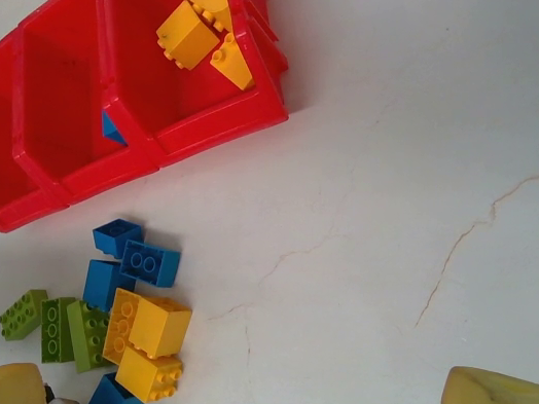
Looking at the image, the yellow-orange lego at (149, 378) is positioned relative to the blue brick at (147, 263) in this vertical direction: down.
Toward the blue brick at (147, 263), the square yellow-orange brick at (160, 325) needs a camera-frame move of 1.7 cm left, 4.7 cm up and 3.1 cm forward.
